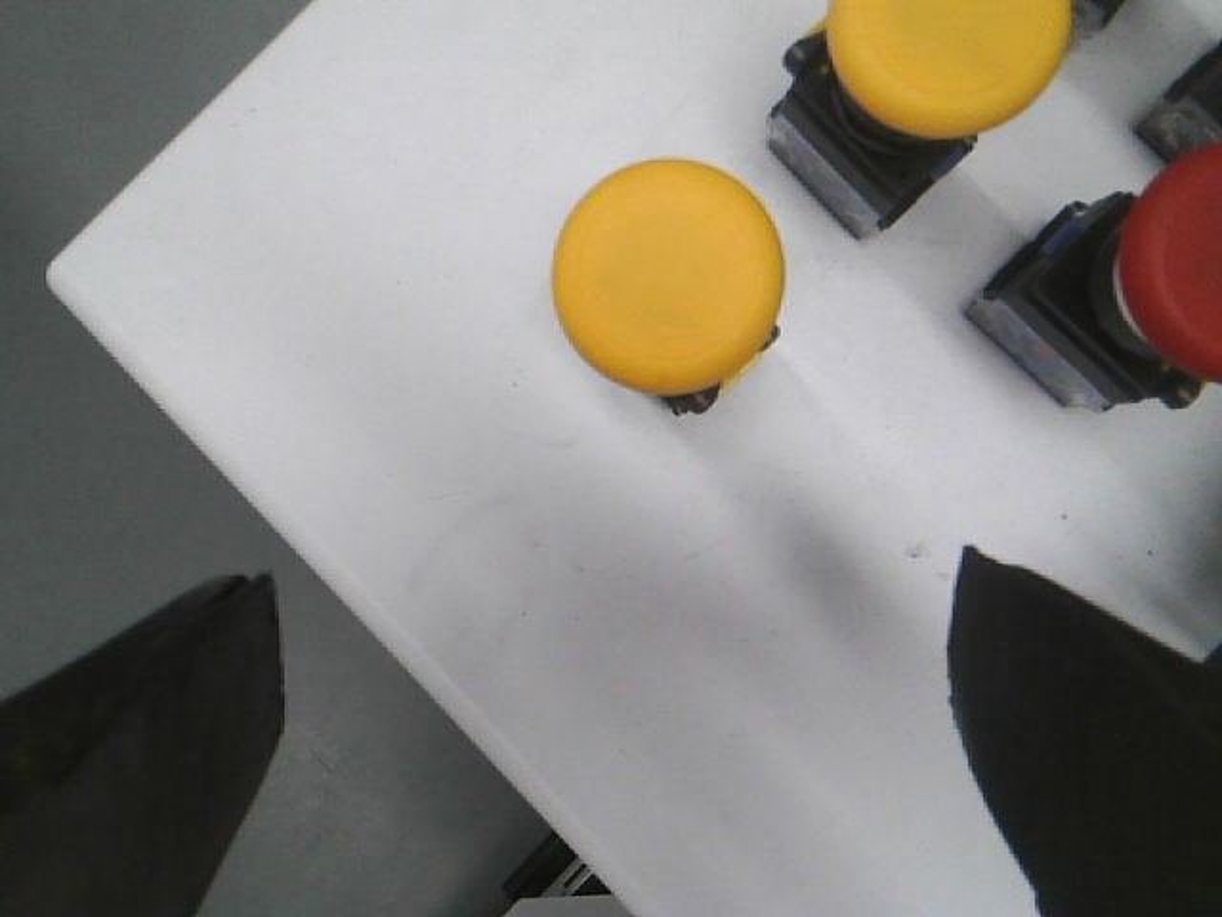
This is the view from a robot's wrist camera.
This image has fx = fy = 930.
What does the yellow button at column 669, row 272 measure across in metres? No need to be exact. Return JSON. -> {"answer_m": 0.04}
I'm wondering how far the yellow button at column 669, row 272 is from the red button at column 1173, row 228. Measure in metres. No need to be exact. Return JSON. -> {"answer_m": 0.08}
